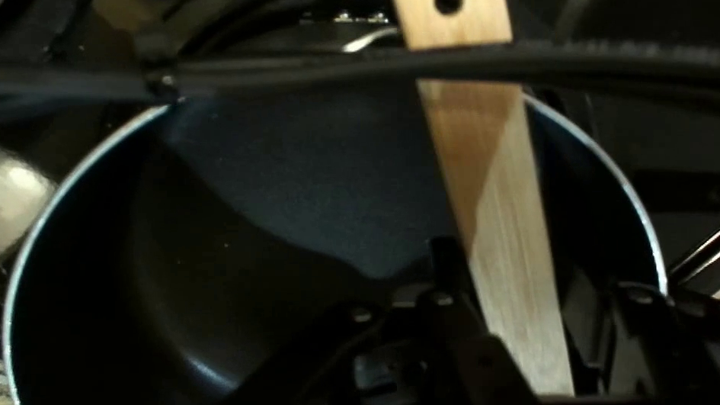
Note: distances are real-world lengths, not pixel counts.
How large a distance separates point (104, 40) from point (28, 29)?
0.98 inches

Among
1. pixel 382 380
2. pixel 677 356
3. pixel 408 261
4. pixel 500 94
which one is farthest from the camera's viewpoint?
pixel 408 261

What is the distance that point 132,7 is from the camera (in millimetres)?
230

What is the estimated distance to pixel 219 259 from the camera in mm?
258

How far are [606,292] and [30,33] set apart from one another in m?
0.22

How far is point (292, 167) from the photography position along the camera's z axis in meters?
0.24

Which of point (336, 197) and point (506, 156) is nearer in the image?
point (506, 156)

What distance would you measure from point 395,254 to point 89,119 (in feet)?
0.47

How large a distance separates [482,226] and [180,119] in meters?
0.13

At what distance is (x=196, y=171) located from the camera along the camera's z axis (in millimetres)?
236

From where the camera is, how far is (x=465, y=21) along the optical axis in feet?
0.48

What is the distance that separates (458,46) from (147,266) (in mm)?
180

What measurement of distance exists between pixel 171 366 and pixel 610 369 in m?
0.20

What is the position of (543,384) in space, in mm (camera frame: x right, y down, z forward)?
(62, 61, 181)

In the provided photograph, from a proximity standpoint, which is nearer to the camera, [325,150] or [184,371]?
[325,150]

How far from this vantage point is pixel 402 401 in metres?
0.12

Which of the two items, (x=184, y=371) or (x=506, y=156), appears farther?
(x=184, y=371)

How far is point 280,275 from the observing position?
0.27 meters

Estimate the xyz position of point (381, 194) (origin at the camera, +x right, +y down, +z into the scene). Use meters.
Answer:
(0.010, -0.004, 0.248)

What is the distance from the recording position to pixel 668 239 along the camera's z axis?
0.28 meters

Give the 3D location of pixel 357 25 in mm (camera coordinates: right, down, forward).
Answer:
(-1, -75, 240)

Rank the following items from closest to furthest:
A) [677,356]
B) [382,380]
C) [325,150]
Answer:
1. [677,356]
2. [382,380]
3. [325,150]

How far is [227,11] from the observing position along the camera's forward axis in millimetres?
229
